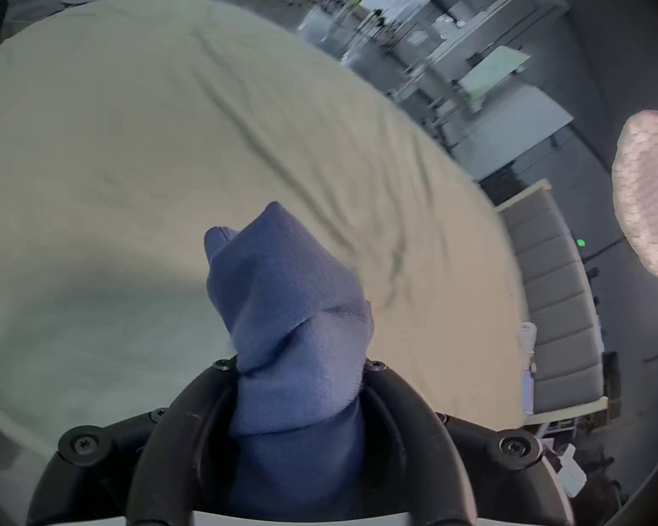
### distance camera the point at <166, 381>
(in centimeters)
14.7

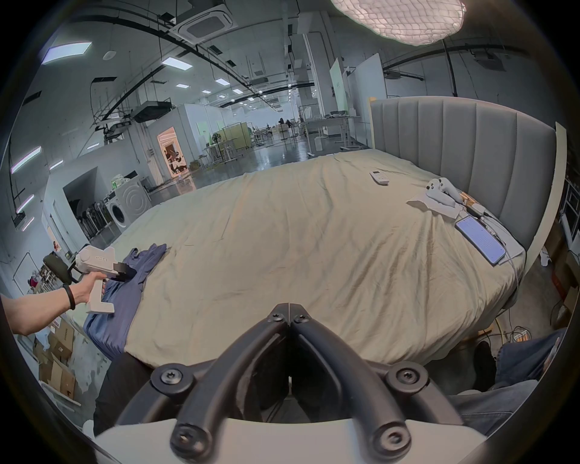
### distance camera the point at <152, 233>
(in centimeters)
68.1

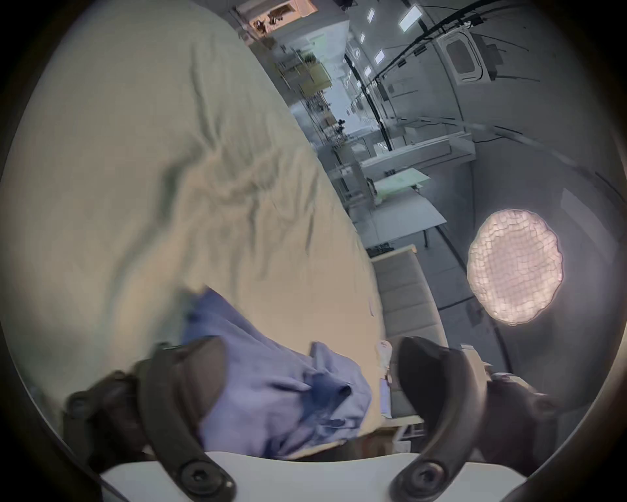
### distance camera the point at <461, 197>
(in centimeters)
610.2

